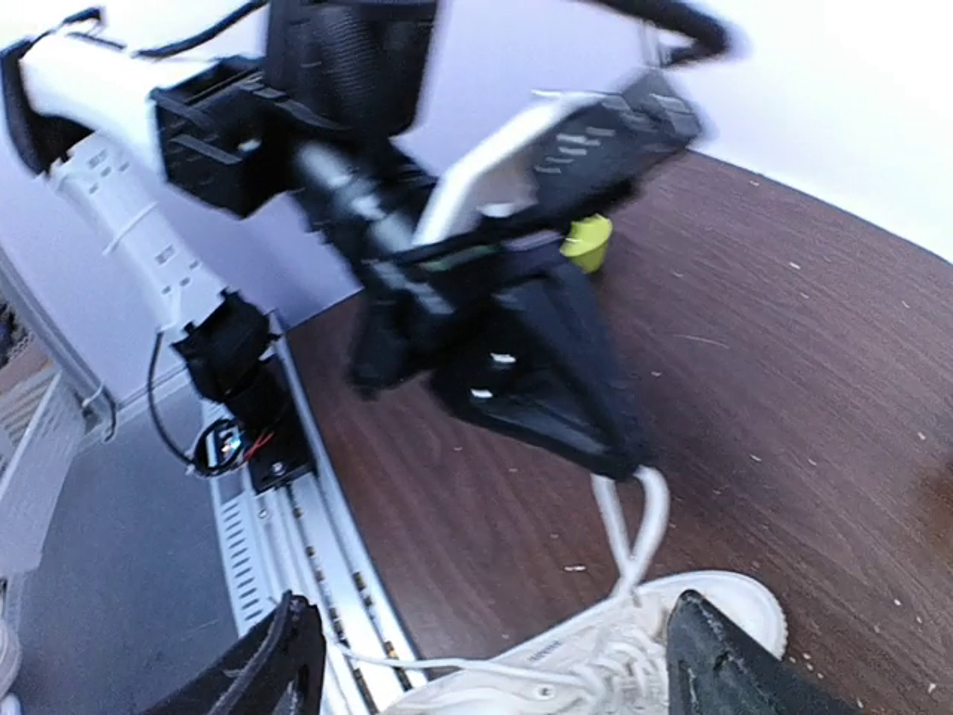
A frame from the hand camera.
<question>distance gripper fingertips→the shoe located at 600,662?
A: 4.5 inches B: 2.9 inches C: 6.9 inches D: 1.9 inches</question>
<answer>C: 6.9 inches</answer>
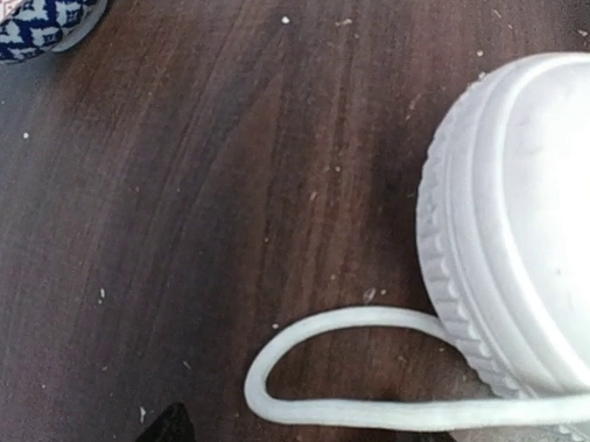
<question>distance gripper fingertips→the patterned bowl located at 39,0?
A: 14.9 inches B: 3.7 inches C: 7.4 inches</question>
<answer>C: 7.4 inches</answer>
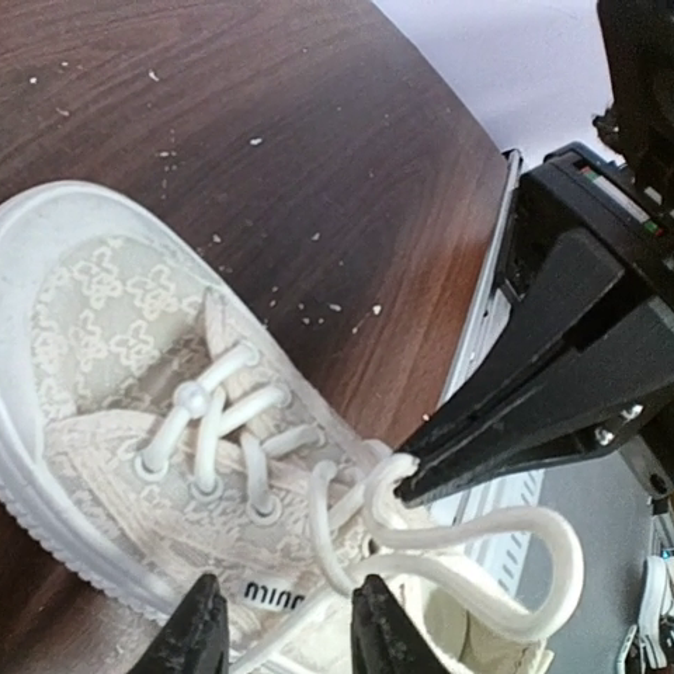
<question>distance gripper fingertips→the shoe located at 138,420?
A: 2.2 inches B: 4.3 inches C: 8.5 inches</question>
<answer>A: 2.2 inches</answer>
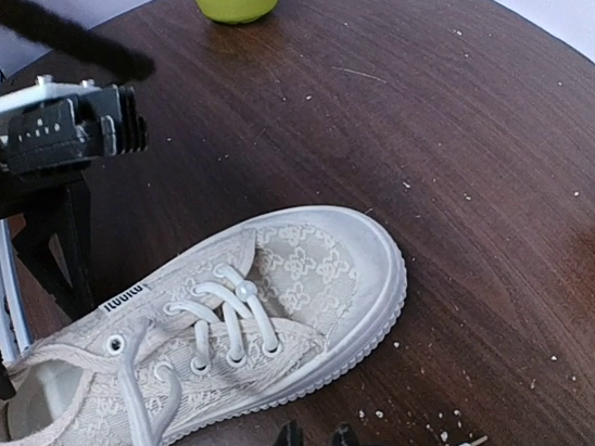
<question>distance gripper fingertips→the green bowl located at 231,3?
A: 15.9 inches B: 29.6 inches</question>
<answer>A: 15.9 inches</answer>
